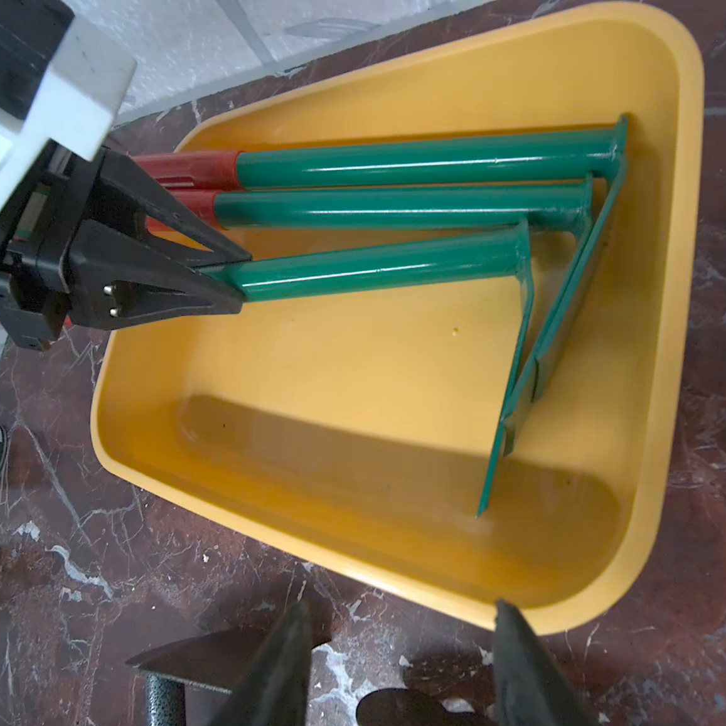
> Q: lateral offset of the storage box at pixel (686,196) from the end effector's fingertips. Report lengths in inches. Round it. Use signs: + is right.
4
> How much further along its pointing direction must the tool tip go to reach the level of the small hoe at pixel (376,268)? Report lengths in inches. Round it.
7
> Left or right: which way must the jaws travel to line up with the small hoe at pixel (376,268)?
left
> How far should I advance the hand so its fingertips are level with the storage box at pixel (686,196)? Report lengths in inches. Round it.
4
> wrist cam says up or down from the gripper's centerline for the small hoe at pixel (376,268)?
up
> Looking through the gripper camera, what's the vertical distance between the gripper's aim line and the storage box at pixel (686,196)? Report lengths in inches. Round it. Positive means up.
3
